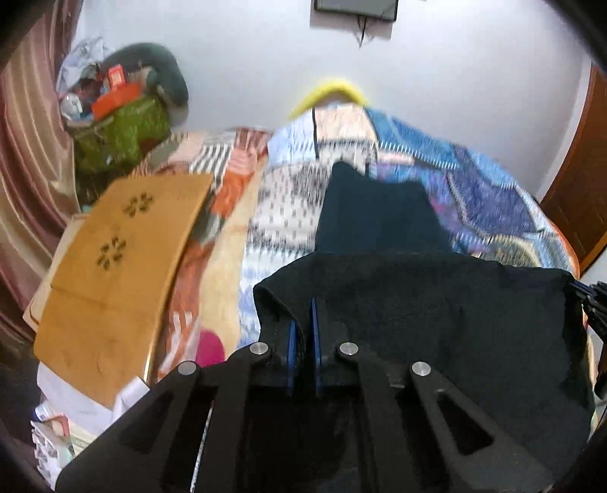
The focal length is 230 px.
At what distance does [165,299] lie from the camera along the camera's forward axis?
30.4cm

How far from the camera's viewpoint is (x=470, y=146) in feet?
3.94

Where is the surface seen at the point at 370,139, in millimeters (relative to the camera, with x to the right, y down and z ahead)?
(143, -229, 456)

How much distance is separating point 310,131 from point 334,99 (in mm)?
812

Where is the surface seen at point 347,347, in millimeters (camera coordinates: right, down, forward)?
(15, 37, 77)

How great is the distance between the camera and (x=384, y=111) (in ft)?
3.68

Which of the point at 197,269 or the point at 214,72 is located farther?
the point at 214,72

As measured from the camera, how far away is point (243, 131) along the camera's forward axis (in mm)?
679

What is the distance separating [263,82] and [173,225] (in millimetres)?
1040

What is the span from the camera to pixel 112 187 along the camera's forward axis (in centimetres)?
45.5

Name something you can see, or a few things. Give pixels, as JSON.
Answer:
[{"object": "dark teal fabric pants", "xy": [417, 303]}]

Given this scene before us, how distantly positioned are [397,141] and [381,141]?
45mm

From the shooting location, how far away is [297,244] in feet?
1.16

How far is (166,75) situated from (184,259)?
111.6cm

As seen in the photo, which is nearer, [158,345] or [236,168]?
[158,345]

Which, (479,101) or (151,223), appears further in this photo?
(479,101)

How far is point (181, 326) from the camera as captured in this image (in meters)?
0.31

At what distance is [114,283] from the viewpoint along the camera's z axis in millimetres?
297
